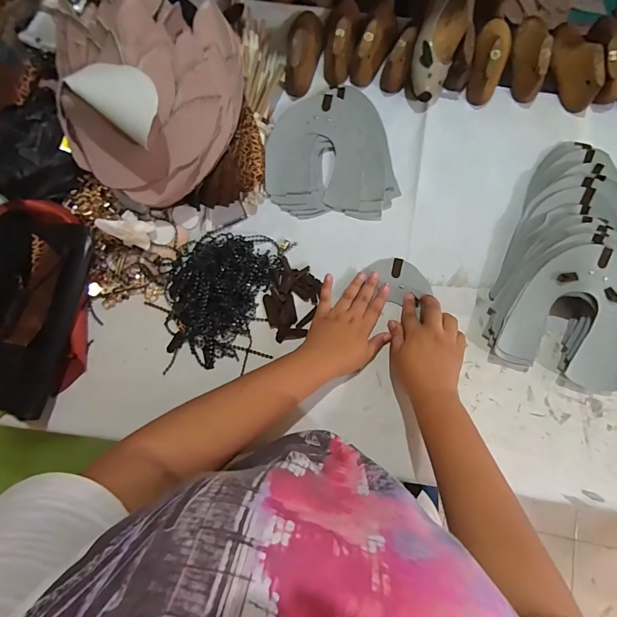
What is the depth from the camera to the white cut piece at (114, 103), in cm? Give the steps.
Edge pixels: (63, 78), (146, 146)
Physical size across the line of sight ≈ 11.3 cm
Size in pixels = √((146 - 63)² + (146 - 78)²) = 107 px
Focal length ≈ 370 px
Depth = focal length × physical size / size in pixels = 370 × 11.3 / 107 = 39.1 cm
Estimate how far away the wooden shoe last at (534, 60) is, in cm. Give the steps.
Edge pixels: (536, 16), (524, 103)
Physical size across the line of sight ≈ 12.9 cm
Size in pixels = √((536 - 524)² + (103 - 16)²) = 88 px
Depth = focal length × physical size / size in pixels = 370 × 12.9 / 88 = 54.2 cm
